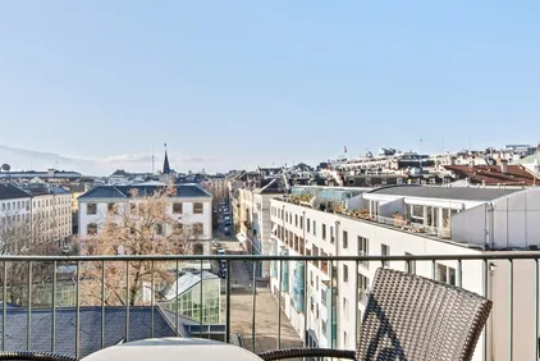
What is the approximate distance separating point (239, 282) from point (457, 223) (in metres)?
19.4

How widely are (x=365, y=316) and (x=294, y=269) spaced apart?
2000 cm

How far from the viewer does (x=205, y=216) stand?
105 feet

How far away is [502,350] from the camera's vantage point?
10519 millimetres

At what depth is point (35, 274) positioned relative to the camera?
1624 centimetres

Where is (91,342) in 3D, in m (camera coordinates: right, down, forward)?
(-3.20, 2.91, 7.81)

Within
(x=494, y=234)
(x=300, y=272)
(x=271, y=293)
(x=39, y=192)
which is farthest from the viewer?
(x=39, y=192)

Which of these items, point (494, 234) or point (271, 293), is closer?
point (494, 234)

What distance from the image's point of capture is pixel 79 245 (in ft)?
78.2

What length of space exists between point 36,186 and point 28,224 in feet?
75.8

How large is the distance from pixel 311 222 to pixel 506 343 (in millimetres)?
11062

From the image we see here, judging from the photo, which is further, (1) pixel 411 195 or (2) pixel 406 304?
(1) pixel 411 195

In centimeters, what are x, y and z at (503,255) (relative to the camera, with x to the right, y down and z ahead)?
(117, 39, 258)

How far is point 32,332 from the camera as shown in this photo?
7.57 metres

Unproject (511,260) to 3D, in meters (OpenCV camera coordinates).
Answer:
(1.27, 0.43, 2.72)

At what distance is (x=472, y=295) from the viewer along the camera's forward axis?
175 cm

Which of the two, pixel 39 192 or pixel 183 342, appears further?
pixel 39 192

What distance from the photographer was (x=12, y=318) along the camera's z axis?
8.42m

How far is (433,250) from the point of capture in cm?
1247

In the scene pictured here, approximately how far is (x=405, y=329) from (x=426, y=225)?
42.9 ft

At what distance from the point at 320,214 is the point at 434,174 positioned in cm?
1696

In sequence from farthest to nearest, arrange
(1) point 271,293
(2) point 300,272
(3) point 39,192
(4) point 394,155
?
1. (4) point 394,155
2. (3) point 39,192
3. (1) point 271,293
4. (2) point 300,272

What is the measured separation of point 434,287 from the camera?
1.88 metres
